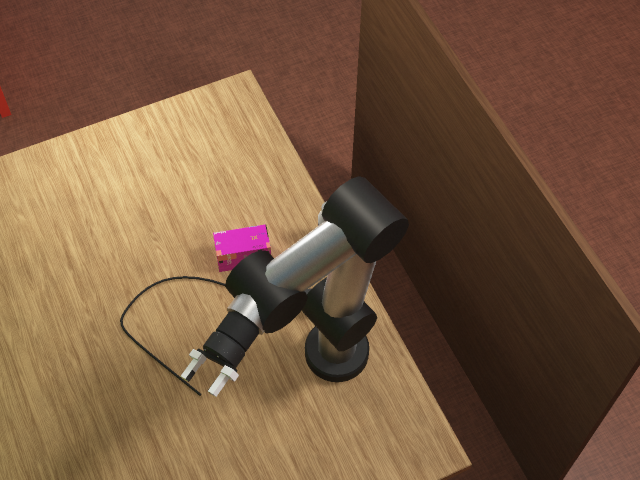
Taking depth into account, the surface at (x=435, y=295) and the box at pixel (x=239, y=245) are 2.8 feet apart.
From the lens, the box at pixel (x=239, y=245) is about 7.4 feet away.
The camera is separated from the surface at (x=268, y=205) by 7.9 feet.
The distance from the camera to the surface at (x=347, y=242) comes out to 5.9 feet.
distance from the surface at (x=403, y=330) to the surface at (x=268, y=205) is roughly 2.6 feet
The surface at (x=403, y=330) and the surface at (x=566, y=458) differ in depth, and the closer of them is the surface at (x=566, y=458).
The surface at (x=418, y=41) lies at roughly 7.8 feet from the camera.
